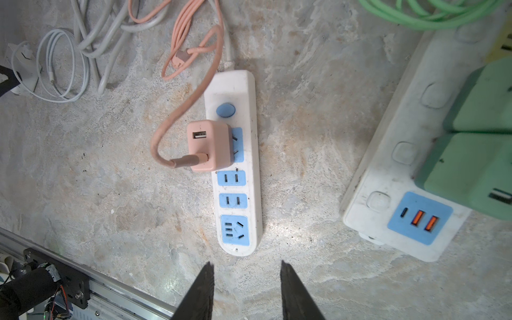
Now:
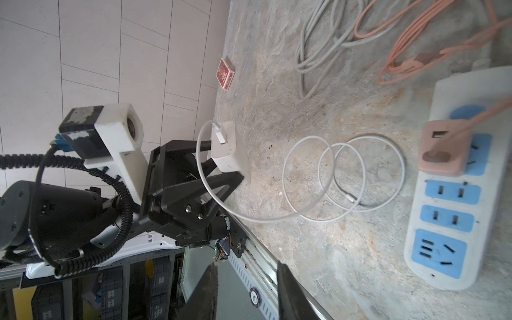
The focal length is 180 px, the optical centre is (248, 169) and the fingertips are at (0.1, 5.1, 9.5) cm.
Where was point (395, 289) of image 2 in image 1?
[226, 266]
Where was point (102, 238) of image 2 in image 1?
out of view
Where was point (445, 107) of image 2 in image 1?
[213, 105]
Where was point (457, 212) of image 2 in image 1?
[238, 194]
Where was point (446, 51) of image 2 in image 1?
[192, 51]
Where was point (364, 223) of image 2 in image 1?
[193, 219]
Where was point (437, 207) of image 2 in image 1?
[227, 193]
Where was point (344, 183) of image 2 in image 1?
[169, 184]
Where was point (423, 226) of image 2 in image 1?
[223, 212]
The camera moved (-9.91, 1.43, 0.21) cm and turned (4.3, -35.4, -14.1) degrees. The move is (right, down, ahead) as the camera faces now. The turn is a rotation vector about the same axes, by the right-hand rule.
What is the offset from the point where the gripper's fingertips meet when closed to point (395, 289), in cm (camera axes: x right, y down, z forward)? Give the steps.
Match in image 1: (226, 266)
Lens distortion: small
With the camera's turn undone = (226, 266) rotated by (-4.3, 35.4, 14.1) degrees = (316, 299)
Parallax in x = 316 - 395 = -79 px
Pixels from centre = 316 - 248 = 68 px
Depth = (focal length * move right - pixels from centre * move ahead) / parallax = (180 * (-9.91) - 68 * 0.21) / (-79) = (-1783.8 - 14.28) / (-79) = -1798.08 / (-79) = 22.8 cm
Right of the camera ~ 18.9 cm
Down from the camera ~ 14.2 cm
From the fingertips = (right, down, depth) - fingertips = (18.9, 14.2, 22.8) - (0.1, 5.1, 9.5) = (18.8, 9.1, 13.3) cm
Between the fingers? no
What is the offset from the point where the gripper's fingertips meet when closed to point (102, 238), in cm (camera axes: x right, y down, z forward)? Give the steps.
Match in image 1: out of view, so can't triangulate
Depth by eye ~ 22.3 cm
Right of the camera ~ -18.1 cm
Down from the camera ~ 8.0 cm
From the fingertips = (right, down, depth) - fingertips = (-18.1, 8.0, 22.3) - (0.1, 5.1, 9.5) = (-18.2, 2.9, 12.8) cm
Between the fingers? no
